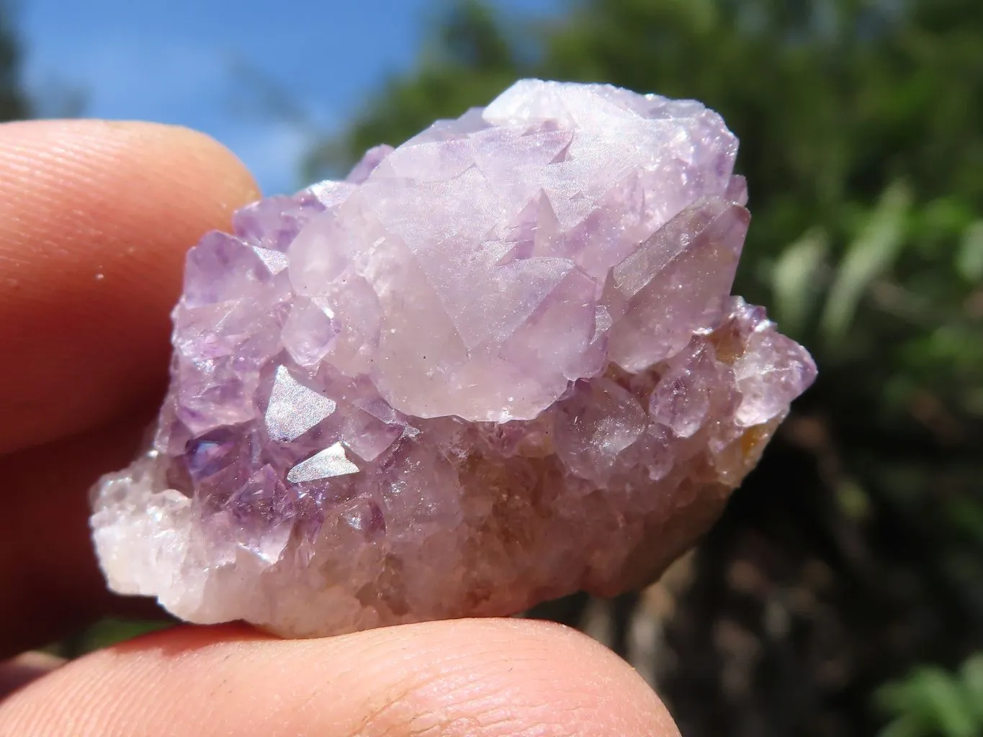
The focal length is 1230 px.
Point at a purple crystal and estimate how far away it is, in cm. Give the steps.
Location: (461, 376)
Endpoints: (102, 562), (746, 223)
Size in the image = sqrt((746 - 102)**2 + (562 - 223)**2) = 728 px
Physical size ~ 3.7 cm
Depth = focal length * physical size / size in the image = 1230 * 3.7 / 728 = 6.3 cm
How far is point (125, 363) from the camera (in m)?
0.074
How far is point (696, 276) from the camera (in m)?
0.062
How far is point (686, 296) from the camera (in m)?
0.062
